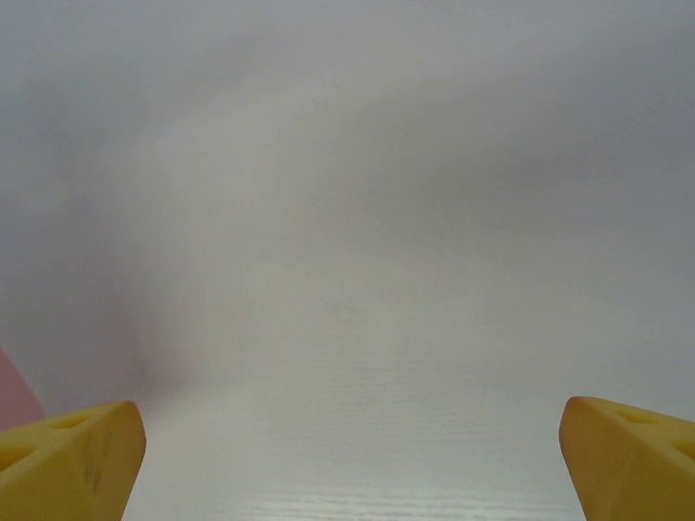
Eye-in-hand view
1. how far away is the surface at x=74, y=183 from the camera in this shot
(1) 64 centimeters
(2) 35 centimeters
2
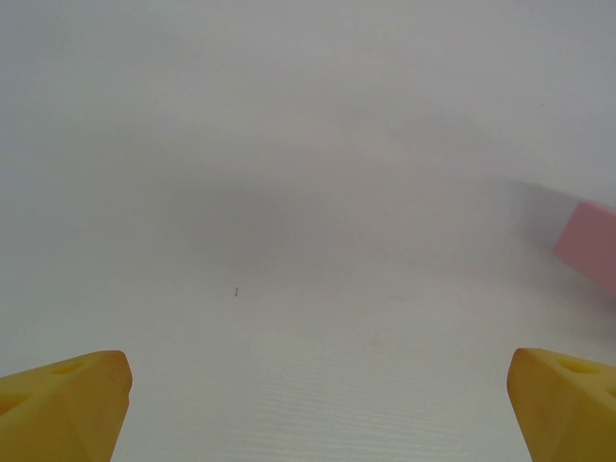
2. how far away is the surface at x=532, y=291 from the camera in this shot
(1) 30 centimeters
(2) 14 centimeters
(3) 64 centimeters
1
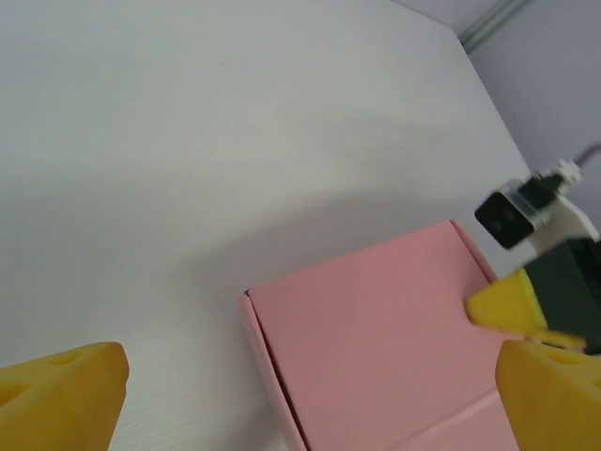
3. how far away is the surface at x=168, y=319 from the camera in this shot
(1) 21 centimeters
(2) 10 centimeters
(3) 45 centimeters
1
